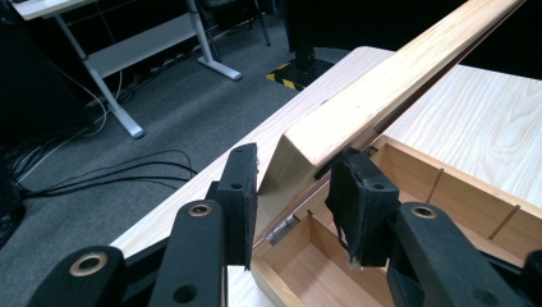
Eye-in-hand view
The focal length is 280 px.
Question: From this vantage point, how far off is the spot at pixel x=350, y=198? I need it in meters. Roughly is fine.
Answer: 0.08 m

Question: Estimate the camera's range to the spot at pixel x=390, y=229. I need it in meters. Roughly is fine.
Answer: 0.07 m

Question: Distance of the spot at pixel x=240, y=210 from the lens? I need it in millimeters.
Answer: 76 mm

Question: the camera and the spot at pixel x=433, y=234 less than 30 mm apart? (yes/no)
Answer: no

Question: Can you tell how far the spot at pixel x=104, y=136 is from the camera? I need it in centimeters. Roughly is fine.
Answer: 168 cm

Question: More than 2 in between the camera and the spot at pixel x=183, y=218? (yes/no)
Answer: yes

